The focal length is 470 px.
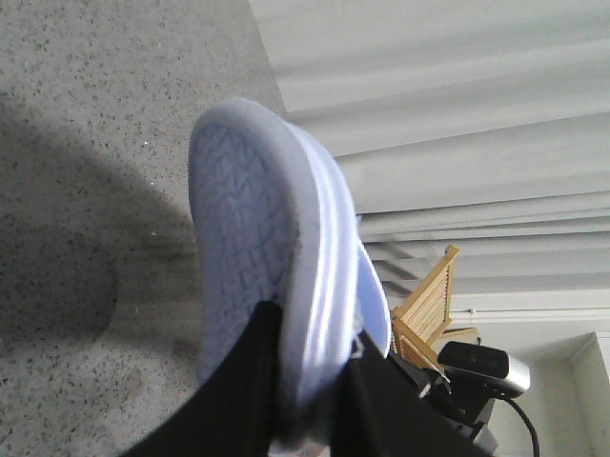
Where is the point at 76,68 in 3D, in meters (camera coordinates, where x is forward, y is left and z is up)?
(0.256, 0.123, 0.076)

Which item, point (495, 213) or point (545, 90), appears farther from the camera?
point (495, 213)

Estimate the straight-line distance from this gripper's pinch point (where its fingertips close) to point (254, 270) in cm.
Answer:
2.7

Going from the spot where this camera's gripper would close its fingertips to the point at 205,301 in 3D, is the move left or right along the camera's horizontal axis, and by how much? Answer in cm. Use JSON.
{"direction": "left", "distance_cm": 3.7}

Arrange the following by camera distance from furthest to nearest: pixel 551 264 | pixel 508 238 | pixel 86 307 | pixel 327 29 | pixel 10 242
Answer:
pixel 551 264 → pixel 508 238 → pixel 327 29 → pixel 86 307 → pixel 10 242

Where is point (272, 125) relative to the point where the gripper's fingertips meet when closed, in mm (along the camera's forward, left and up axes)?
(9, 9, 56)

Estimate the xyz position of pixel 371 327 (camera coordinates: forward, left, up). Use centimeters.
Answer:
(15.2, -2.1, -3.8)

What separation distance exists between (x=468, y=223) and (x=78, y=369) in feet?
2.928

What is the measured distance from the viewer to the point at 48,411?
0.720 ft

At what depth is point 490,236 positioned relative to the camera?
105.9 cm

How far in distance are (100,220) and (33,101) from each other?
72 mm

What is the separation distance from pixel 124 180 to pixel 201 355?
0.502 ft

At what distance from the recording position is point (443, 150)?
0.822 metres

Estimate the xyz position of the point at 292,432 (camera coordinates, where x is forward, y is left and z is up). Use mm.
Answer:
(84, 2, -40)

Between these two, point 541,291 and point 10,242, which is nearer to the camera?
point 10,242

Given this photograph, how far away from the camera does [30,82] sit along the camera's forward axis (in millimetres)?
222

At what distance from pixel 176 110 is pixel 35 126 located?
14.9 centimetres

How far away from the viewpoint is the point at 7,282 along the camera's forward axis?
202 millimetres

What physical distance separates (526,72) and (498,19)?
0.096 metres

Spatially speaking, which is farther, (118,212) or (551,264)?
(551,264)

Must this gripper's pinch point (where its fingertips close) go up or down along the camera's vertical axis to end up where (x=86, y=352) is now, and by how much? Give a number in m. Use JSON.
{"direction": "down", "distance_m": 0.042}

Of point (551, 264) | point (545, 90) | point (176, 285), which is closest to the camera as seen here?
point (176, 285)

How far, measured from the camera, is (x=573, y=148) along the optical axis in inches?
30.94

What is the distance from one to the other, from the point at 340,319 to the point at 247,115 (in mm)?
67

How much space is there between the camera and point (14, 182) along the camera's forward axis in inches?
8.25

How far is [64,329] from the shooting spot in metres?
0.233

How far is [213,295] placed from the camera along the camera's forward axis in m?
0.166
